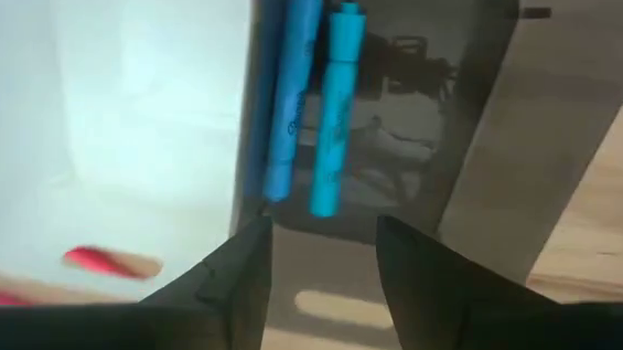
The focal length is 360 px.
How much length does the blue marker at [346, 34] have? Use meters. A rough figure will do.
Approximately 0.12m.
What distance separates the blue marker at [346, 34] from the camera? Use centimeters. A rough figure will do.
It's about 19cm away.
